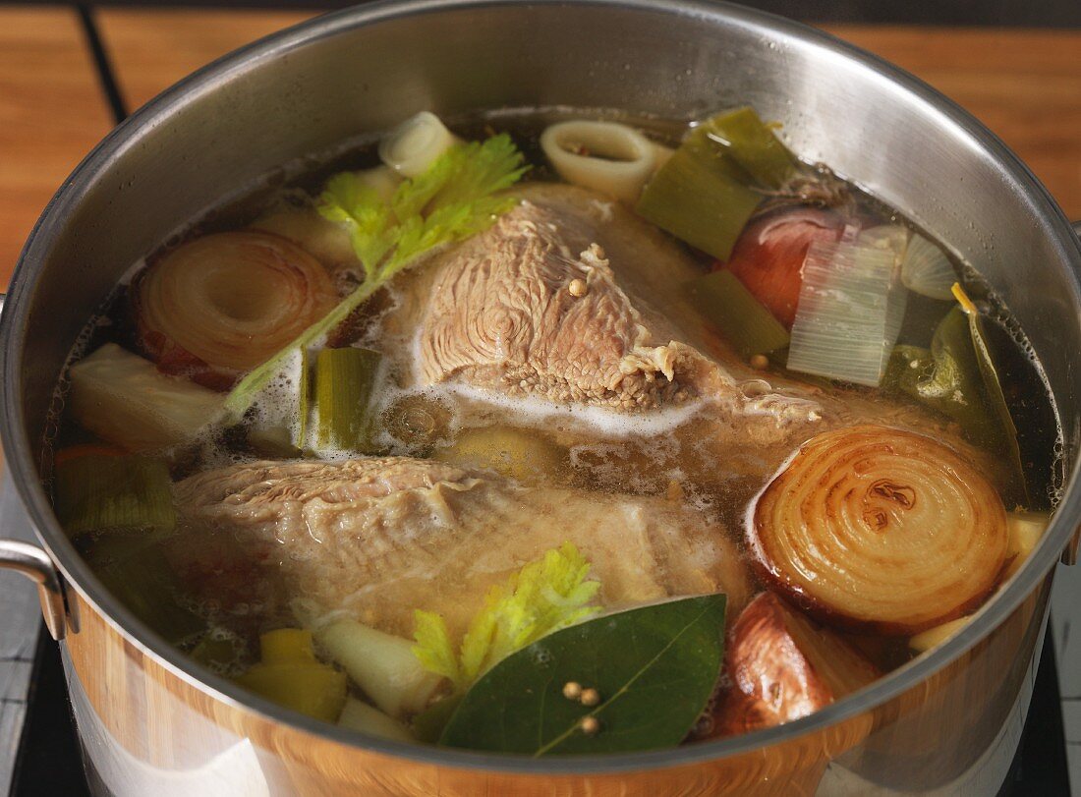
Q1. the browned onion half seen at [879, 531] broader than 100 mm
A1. Nope

